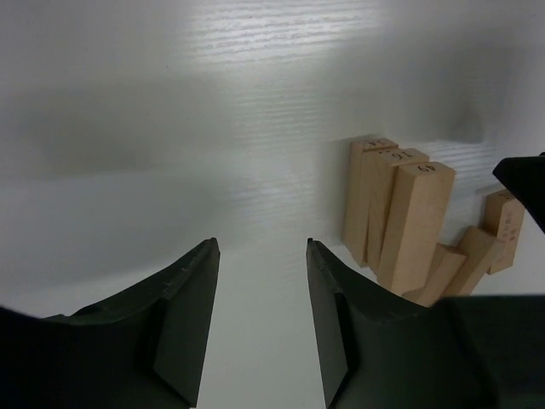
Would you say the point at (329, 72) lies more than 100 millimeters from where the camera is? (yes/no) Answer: Yes.
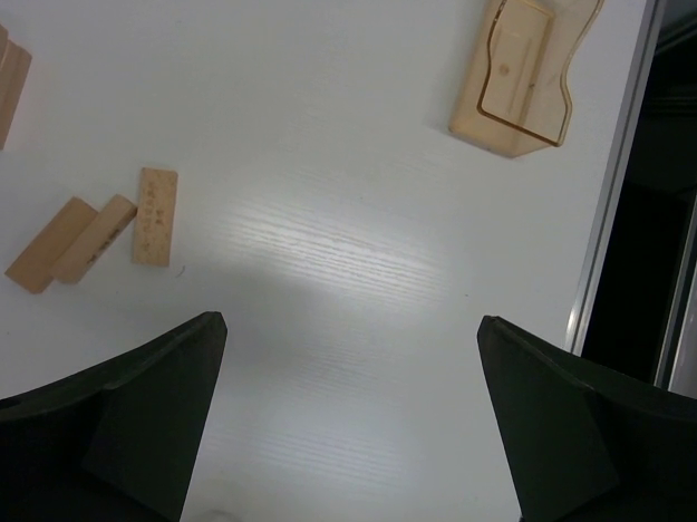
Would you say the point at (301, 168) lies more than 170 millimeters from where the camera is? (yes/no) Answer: Yes.
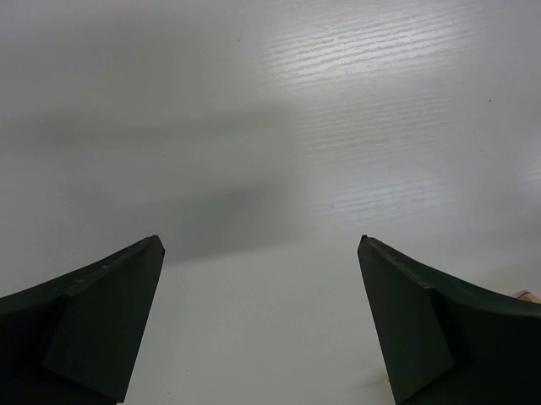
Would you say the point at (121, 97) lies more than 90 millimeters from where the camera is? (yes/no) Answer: Yes.
